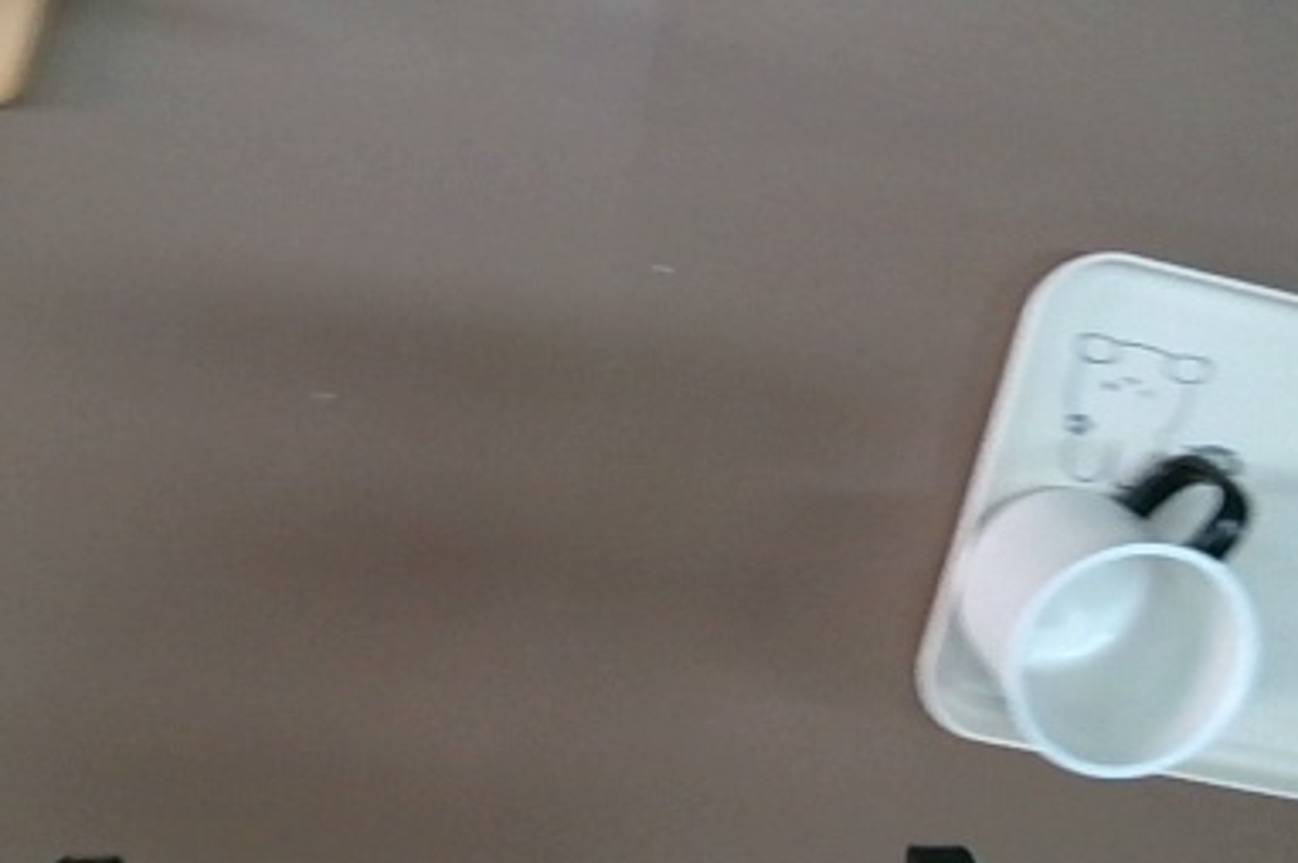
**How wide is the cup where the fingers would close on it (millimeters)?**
103 mm

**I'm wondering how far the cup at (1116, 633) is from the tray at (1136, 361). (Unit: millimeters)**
123 mm

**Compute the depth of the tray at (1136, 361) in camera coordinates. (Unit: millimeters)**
549 mm

